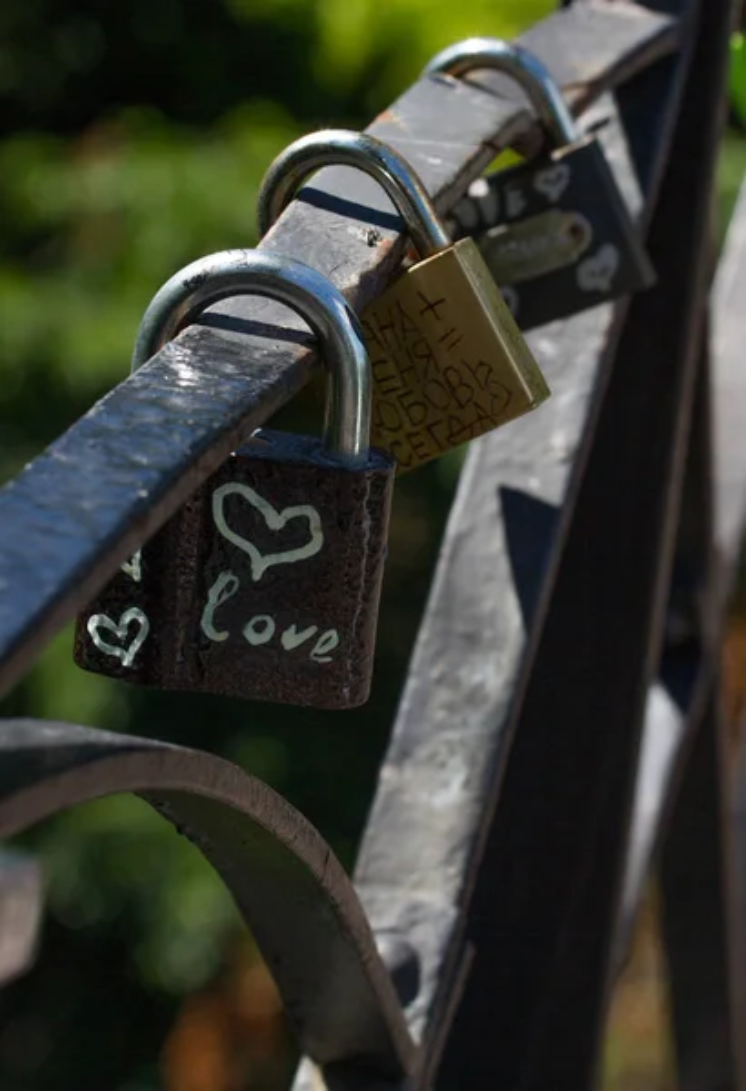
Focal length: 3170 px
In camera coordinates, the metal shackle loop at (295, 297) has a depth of fifty-eight centimetres.
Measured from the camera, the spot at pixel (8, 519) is fifty centimetres away.
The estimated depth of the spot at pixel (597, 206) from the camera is eighty-three centimetres.
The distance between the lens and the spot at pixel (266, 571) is fifty-nine centimetres.
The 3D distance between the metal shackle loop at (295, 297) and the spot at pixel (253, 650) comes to seven centimetres.
